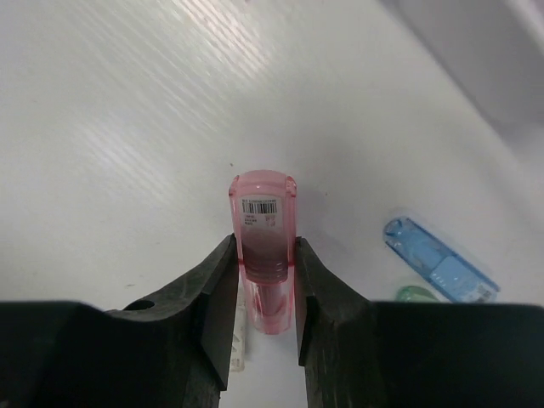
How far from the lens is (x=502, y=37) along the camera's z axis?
4.73 inches

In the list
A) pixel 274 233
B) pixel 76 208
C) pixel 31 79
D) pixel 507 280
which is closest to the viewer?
pixel 274 233

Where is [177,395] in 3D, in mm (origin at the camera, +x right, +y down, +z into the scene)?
(-21, 39, 67)

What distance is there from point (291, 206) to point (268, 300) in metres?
0.05

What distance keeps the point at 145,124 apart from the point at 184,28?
0.05m

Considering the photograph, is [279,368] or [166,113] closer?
[166,113]

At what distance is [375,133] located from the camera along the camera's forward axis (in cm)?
17.9

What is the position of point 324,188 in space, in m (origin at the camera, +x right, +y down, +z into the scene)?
(0.025, -0.007, 0.188)

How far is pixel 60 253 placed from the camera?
0.643ft

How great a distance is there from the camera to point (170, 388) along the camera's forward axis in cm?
6.2

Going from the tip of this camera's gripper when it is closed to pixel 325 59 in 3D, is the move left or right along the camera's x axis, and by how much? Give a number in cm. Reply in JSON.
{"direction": "right", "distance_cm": 2.9}

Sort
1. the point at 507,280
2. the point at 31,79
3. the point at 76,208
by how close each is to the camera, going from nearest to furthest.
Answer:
the point at 31,79
the point at 76,208
the point at 507,280

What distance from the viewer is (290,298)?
0.15 meters

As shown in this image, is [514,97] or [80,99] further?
[80,99]

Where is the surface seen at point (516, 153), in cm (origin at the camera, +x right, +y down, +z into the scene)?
(13.3, -2.7, 18.5)

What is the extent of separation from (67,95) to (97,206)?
0.06m

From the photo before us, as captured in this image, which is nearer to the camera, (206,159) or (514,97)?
(514,97)

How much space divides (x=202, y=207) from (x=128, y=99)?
6.8 cm

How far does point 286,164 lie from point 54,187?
12.9 centimetres

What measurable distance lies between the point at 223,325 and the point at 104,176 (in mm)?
124

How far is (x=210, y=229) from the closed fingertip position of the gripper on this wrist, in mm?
56

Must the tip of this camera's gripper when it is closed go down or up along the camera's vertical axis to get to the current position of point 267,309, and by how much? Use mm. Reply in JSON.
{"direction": "down", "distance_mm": 31}

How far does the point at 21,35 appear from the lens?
0.16 m

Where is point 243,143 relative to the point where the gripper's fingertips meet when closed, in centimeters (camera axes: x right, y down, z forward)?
(-1.3, -5.0, 2.9)

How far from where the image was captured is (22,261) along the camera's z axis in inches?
7.74

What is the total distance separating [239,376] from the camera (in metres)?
0.23

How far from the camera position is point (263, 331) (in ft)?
0.53
